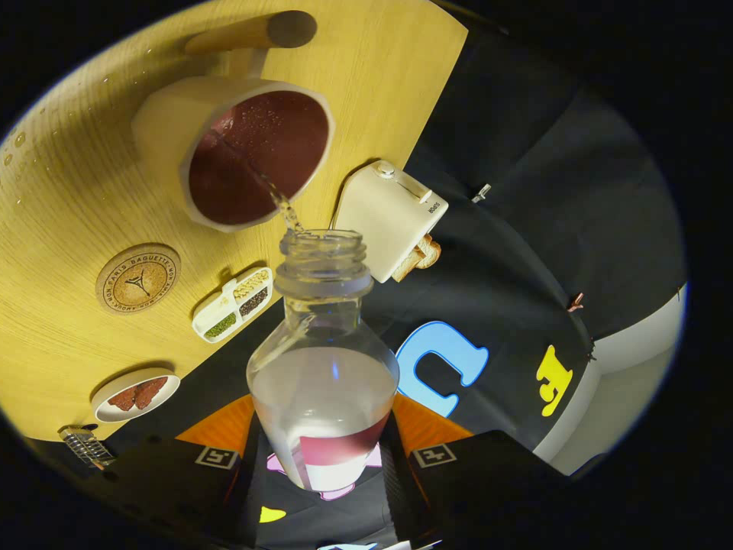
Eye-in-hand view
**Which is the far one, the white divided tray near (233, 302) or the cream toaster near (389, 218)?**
the cream toaster

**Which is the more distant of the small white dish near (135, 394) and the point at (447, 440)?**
the small white dish near (135, 394)

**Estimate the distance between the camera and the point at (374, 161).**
approximately 45.6 cm

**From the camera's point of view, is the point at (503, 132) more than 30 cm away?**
yep

